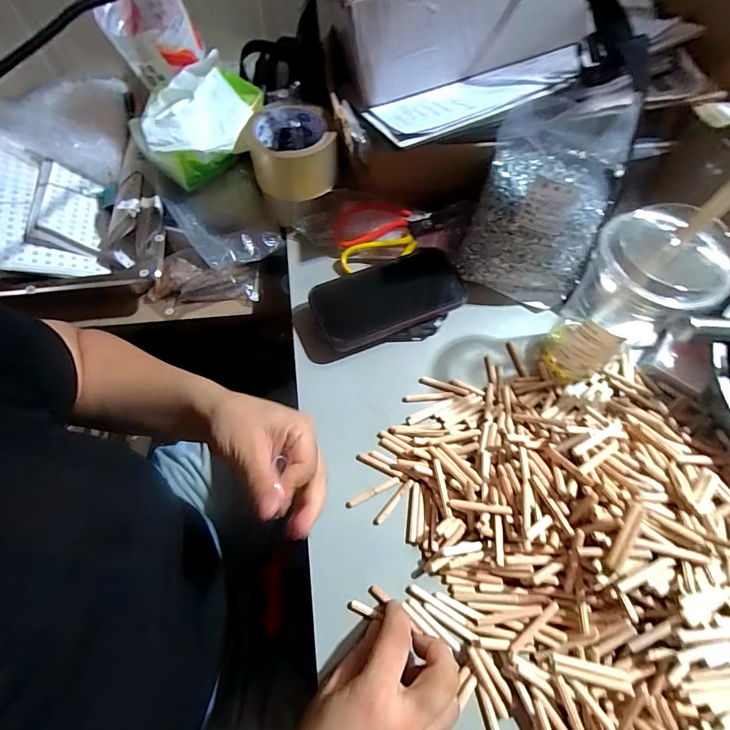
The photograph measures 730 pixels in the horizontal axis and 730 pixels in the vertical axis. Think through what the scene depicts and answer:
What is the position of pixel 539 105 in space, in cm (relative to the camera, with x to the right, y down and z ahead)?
(16.7, -24.9, 38.8)

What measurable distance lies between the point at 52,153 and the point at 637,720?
78.9cm

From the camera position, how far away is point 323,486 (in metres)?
0.31

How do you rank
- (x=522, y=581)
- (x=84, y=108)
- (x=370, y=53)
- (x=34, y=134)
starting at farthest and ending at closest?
1. (x=84, y=108)
2. (x=34, y=134)
3. (x=370, y=53)
4. (x=522, y=581)

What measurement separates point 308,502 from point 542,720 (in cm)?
22.2

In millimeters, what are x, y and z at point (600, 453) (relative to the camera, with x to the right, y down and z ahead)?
(194, 73, 333)

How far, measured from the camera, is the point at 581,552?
0.981 feet

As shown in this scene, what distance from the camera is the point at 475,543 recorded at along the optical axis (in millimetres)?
333

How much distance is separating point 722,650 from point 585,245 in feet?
1.13

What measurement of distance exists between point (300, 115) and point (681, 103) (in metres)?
0.38

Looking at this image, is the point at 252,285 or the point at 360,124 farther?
the point at 252,285

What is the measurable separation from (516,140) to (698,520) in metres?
0.37

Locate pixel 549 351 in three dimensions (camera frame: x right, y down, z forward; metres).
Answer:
(0.192, -0.014, 0.422)

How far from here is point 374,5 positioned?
37.3cm

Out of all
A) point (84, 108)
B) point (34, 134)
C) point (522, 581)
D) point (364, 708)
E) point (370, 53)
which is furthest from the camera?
point (84, 108)

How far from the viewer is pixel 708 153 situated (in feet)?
1.27

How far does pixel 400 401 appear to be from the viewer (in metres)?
0.41

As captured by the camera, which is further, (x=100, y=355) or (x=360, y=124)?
(x=360, y=124)

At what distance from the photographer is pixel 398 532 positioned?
0.35m

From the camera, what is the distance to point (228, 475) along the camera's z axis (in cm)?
57.5

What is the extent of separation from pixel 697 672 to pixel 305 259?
0.50 meters

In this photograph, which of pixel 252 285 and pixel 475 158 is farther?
pixel 252 285

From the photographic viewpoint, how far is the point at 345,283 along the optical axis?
446mm
